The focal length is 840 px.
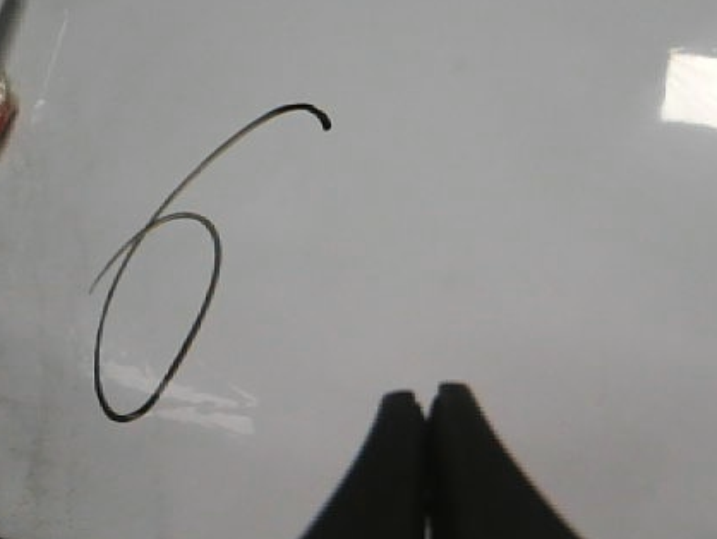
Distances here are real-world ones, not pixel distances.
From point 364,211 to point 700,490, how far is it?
0.137 metres

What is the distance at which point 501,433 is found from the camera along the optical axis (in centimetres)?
25.0

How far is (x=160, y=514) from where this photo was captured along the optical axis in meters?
0.289

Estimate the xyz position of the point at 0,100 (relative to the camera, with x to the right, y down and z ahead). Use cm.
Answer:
(-15.2, -7.3, 37.2)

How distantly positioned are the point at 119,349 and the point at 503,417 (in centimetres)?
14.5

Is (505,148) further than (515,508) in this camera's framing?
Yes

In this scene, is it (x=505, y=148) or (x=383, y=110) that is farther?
(x=383, y=110)

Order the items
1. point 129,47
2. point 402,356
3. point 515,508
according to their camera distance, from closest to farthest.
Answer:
point 515,508 < point 402,356 < point 129,47

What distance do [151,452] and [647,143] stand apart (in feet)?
0.635

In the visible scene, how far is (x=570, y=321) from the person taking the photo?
0.821 ft

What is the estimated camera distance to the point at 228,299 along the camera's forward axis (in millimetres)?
303

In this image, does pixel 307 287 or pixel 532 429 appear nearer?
pixel 532 429

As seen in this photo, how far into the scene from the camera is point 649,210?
24.9 cm

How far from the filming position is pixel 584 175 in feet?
0.857

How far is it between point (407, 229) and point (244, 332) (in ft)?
0.221

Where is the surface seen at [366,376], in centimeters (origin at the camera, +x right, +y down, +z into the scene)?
(0.3, 3.4, 27.3)

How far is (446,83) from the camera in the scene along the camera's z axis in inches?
11.50

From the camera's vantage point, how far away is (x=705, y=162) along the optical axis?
9.69 inches

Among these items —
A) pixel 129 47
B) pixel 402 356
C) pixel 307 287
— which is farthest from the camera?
pixel 129 47

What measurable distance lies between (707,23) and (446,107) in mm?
89

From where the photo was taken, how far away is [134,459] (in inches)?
11.78

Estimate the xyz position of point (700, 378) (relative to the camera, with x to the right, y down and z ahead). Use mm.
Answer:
(95, 30, 230)

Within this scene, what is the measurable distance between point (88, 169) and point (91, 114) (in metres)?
0.026
